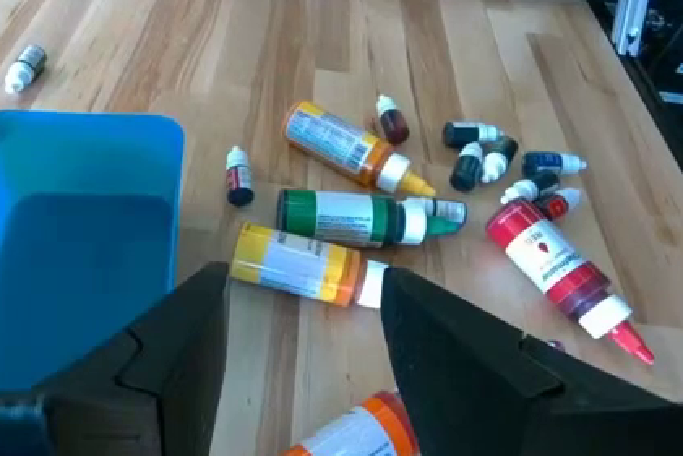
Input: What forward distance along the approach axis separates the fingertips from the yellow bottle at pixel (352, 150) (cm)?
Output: ~27.5 centimeters.
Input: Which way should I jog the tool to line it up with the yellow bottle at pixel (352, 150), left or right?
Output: Right.
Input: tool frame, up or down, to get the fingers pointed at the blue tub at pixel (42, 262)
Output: Down.
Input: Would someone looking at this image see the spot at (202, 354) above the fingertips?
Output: No.
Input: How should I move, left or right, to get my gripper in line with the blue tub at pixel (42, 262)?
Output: Left.
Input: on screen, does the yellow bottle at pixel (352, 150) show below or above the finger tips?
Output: Above.
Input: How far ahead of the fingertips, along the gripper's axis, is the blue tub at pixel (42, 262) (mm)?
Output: ~195 millimeters.
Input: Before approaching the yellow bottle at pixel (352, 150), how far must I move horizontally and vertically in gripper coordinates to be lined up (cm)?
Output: Right by 5.0 centimeters, down by 4.0 centimeters.
